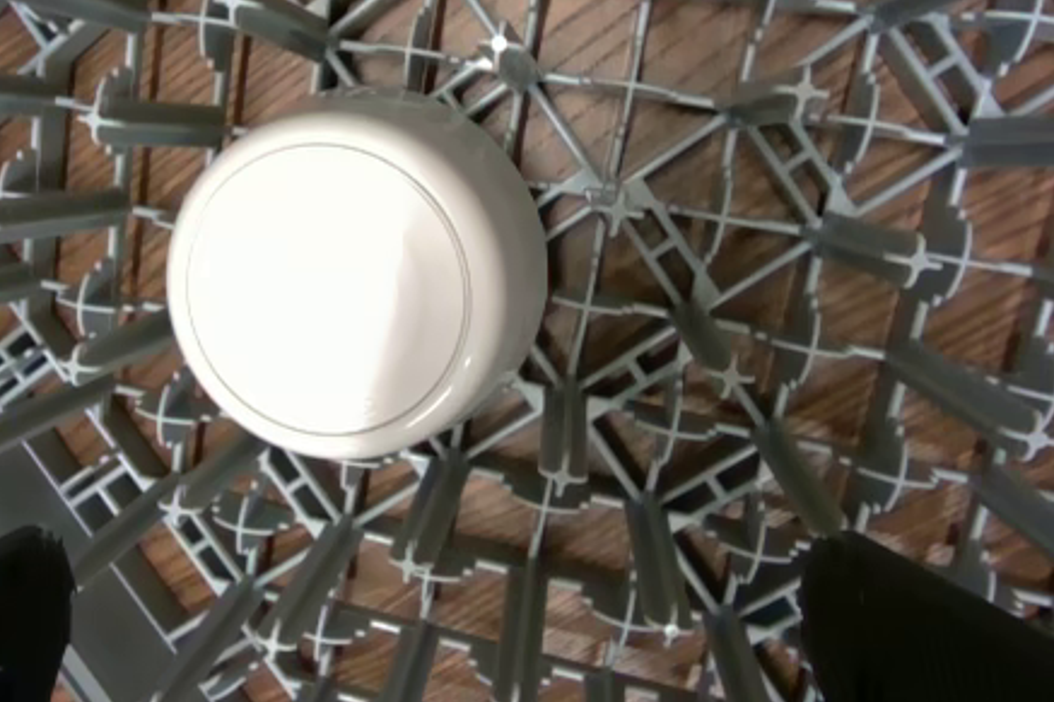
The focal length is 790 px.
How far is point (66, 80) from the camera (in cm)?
31.9
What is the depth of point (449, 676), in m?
0.329
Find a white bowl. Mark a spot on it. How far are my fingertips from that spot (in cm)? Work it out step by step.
Where the fingertips would meet: pixel (432, 572), depth: about 9.5 cm
White bowl: pixel (358, 288), depth: about 21.6 cm
Forward = object depth - fingertip depth = 21.6 - 9.5 = 12.1 cm
Right of the fingertips: about -2.1 cm
Down from the fingertips: about -3.4 cm
Straight-line distance = sqrt(forward^2 + right^2 + down^2) = sqrt(12.1^2 + (-2.1)^2 + (-3.4)^2) = 12.7 cm
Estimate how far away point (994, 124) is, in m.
0.253
